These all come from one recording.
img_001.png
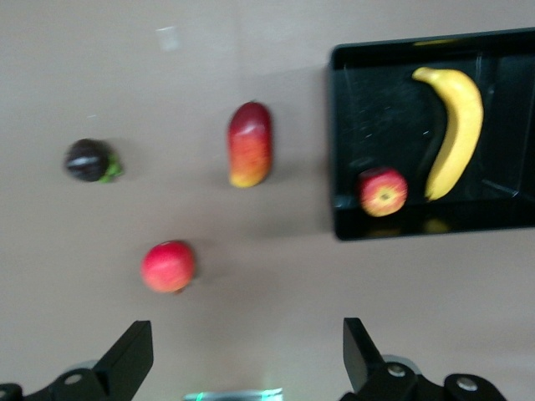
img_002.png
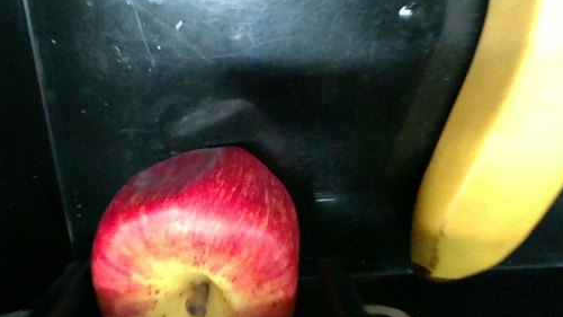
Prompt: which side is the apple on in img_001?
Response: Right.

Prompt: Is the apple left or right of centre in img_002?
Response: Left.

